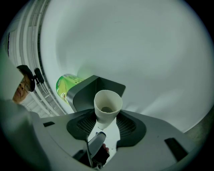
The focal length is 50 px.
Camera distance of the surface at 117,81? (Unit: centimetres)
12.7cm
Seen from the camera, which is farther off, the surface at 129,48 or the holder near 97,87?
the holder near 97,87
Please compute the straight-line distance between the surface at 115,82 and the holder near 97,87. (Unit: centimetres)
5.7cm
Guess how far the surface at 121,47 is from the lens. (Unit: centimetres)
8.6cm
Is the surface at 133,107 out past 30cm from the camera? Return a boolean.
false
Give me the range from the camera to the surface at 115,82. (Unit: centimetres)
13.0cm
